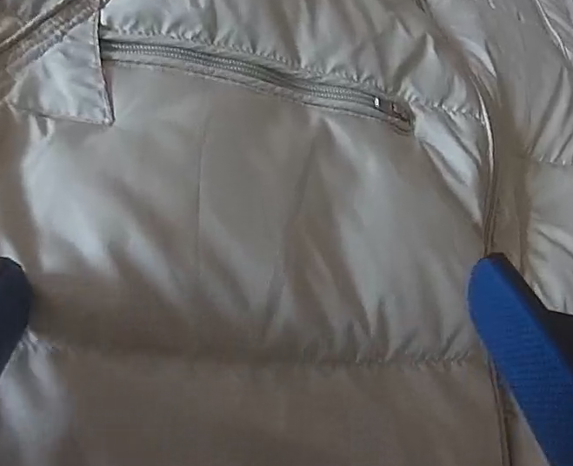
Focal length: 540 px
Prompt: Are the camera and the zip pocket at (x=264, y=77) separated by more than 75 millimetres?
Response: yes

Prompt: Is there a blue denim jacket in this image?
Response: no

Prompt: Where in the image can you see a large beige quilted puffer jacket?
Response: (x=167, y=86)

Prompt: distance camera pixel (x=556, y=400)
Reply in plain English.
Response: Maybe 78 millimetres.

